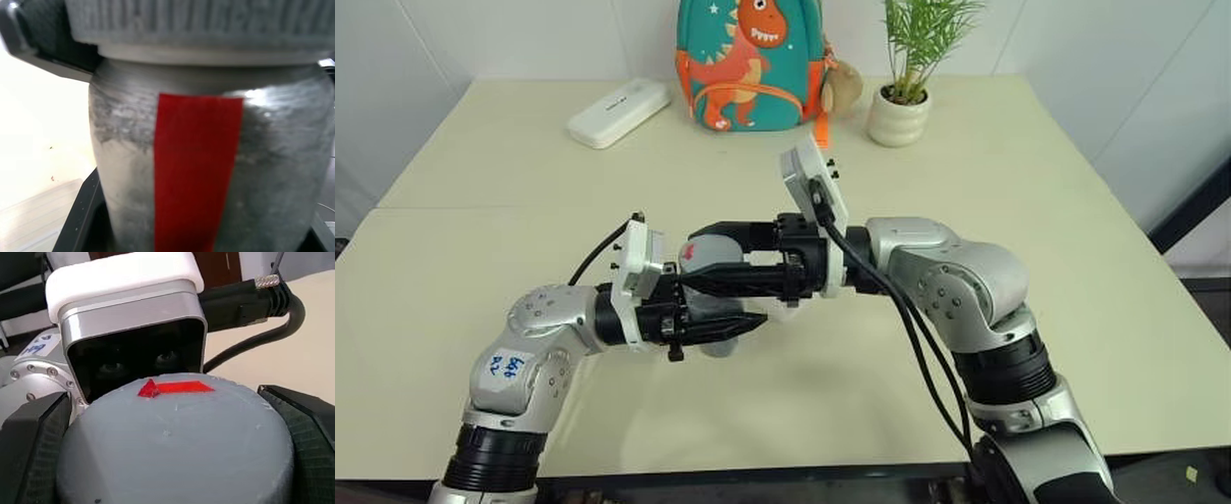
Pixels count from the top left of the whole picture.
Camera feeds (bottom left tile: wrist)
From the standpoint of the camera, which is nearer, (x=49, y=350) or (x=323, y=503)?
(x=323, y=503)

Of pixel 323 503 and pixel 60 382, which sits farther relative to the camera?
pixel 60 382

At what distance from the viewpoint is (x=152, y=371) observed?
0.435 ft

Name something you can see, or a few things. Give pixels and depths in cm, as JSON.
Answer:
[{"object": "lid", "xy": [175, 463], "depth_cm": 7.5}]

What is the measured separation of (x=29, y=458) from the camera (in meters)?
0.065

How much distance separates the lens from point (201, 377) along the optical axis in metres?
0.098

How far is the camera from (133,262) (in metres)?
0.120

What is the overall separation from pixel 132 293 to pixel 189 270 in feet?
0.060

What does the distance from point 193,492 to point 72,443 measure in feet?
0.094

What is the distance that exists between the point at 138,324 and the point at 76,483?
5.3 cm

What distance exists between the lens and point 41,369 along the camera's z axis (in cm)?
21.7

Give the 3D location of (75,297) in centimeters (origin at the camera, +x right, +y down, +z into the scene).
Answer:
(-2.7, -2.4, 11.6)

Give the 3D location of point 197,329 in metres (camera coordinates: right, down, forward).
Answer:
(0.009, -0.015, 0.121)

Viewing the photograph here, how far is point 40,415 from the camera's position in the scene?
7.7 cm

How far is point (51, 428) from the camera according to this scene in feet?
0.259

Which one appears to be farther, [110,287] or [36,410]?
[110,287]

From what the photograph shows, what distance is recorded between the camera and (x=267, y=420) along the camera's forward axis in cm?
8.1

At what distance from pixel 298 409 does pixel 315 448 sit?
0.010 meters
